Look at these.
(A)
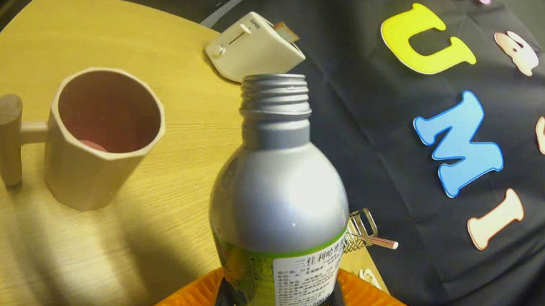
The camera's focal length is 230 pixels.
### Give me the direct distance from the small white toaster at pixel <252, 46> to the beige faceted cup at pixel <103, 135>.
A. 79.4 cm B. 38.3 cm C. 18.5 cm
B

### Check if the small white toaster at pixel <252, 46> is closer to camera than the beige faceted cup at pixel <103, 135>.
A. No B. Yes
A

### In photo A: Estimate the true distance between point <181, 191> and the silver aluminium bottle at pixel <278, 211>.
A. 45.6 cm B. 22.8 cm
B

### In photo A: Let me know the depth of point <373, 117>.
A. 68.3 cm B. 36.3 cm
A

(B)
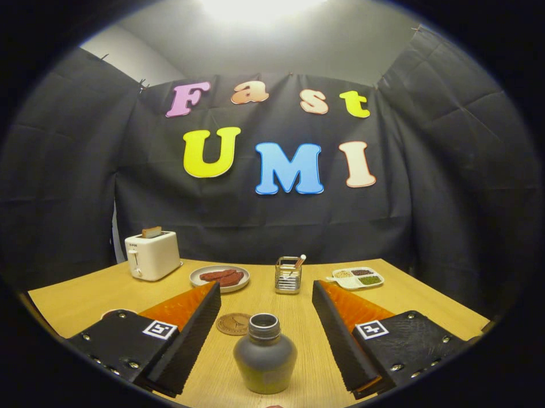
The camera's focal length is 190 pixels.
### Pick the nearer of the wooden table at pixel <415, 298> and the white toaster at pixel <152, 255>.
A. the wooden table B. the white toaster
A

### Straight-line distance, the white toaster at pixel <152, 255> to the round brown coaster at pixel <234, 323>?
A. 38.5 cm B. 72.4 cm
A

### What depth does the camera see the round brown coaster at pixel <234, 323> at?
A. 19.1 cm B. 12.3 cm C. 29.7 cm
C

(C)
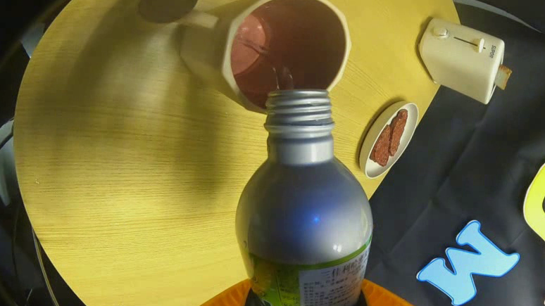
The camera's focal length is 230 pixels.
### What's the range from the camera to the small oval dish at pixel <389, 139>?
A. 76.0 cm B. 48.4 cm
B

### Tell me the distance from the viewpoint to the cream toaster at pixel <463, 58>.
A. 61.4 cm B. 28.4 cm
B

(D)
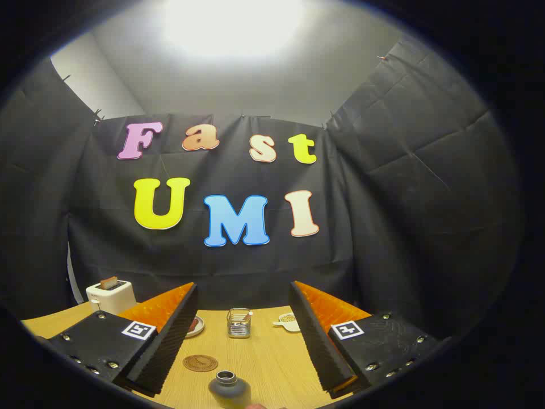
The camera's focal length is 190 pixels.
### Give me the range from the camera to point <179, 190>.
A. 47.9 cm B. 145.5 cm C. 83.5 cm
C

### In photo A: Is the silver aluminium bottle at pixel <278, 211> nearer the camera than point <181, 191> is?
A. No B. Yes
B

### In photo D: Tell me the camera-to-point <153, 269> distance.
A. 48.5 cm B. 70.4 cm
B

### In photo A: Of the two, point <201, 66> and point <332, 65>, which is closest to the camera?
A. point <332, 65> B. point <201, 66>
B

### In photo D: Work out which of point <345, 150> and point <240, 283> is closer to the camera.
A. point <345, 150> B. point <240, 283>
B

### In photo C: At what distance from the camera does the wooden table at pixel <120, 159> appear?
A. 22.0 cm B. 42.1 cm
A

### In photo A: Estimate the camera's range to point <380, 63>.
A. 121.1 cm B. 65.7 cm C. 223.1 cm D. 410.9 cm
B

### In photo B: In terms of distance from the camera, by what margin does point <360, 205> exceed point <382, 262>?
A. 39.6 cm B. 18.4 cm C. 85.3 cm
B

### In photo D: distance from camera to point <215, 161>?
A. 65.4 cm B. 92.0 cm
B

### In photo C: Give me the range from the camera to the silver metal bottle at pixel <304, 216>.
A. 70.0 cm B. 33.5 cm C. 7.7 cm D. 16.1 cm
C

